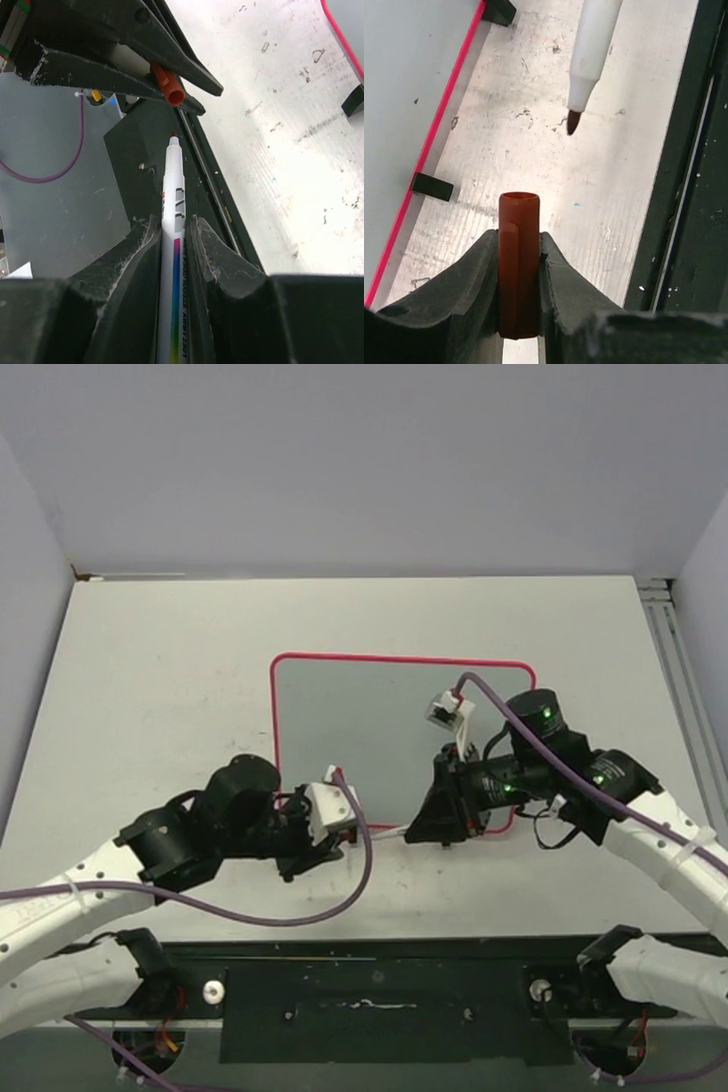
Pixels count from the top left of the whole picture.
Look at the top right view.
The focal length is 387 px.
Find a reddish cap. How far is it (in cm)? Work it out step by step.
Pixel: (519, 211)
Endpoints: (498, 265), (538, 265)
Span in pixels = 538 - 498 = 40 px
Physical span ≈ 1.0 cm
Distance from the camera = focal length * physical span / span in pixels = 387 * 1.0 / 40 = 9.7 cm
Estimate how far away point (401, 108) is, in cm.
24.3
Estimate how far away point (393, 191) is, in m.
0.254
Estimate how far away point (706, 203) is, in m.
0.285
